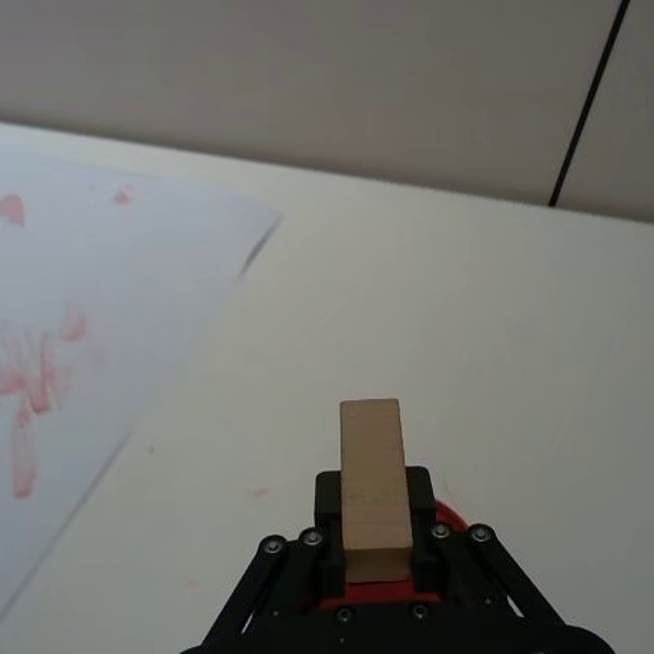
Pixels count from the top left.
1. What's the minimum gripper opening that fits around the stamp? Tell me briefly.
Side to side, the width of the stamp is about 1.9 cm.
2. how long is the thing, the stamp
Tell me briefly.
At full length, the stamp measures close to 5.2 cm.
